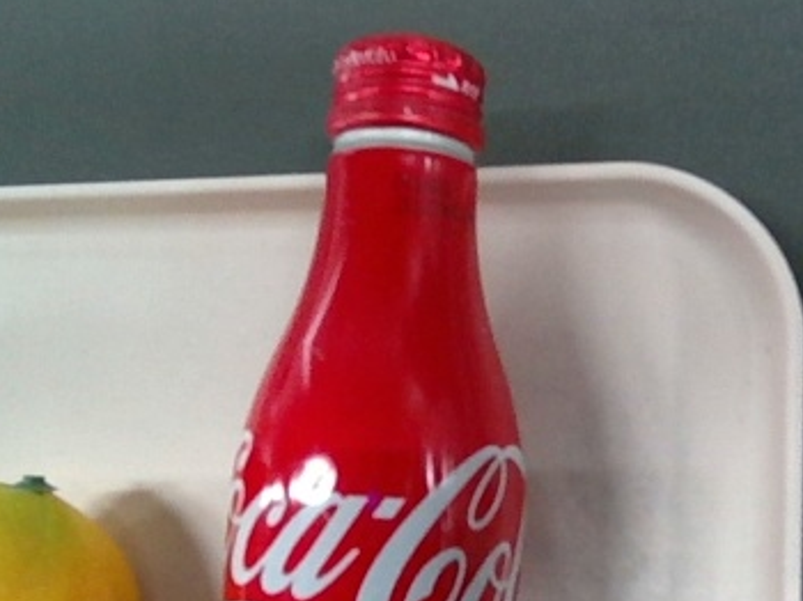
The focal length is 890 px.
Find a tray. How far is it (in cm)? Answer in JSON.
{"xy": [76, 336], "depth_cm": 21.5}
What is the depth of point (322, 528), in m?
0.134
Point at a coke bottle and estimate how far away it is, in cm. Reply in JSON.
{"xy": [381, 480], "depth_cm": 13.4}
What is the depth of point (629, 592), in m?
0.179
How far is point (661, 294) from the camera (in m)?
0.184
